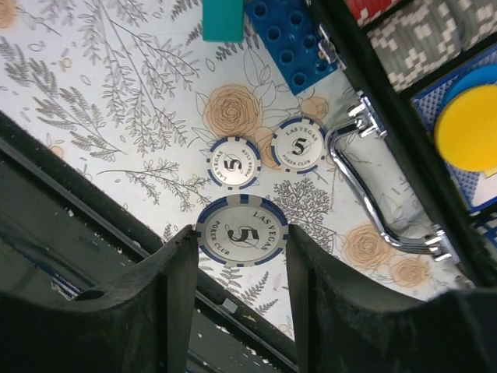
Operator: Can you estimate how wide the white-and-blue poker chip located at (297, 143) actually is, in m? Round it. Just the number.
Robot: 0.04
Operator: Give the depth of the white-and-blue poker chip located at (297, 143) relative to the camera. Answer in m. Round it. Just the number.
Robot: 0.24
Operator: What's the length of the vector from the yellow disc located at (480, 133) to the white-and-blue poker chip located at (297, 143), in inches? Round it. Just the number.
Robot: 4
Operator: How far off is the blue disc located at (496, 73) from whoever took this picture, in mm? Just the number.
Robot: 187
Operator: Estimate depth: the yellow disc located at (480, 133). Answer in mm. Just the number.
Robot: 193
